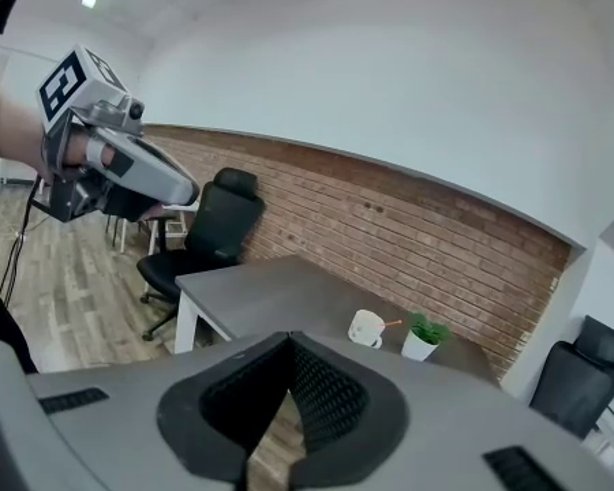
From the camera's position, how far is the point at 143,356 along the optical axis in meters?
0.912

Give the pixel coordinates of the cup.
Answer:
[367,328]

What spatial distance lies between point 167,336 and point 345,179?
1498 mm

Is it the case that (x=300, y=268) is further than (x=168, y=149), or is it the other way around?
(x=168, y=149)

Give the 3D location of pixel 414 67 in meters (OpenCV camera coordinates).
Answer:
(0.571, -0.909, 0.792)

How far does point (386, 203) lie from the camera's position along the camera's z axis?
1061 millimetres

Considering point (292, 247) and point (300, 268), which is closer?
point (300, 268)

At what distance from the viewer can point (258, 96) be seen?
1.229 m

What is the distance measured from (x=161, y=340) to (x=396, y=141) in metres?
1.762

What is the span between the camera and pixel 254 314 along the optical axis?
601 millimetres

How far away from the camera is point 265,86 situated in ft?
3.935

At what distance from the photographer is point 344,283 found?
1133mm

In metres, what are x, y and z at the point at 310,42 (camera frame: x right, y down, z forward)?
(0.043, -1.348, 1.022)

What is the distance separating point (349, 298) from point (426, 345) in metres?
0.431

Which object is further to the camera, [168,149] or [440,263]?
[168,149]

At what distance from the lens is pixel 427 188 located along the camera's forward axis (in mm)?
965

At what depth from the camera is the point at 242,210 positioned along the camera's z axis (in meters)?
1.391

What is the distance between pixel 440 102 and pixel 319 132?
2.102ft
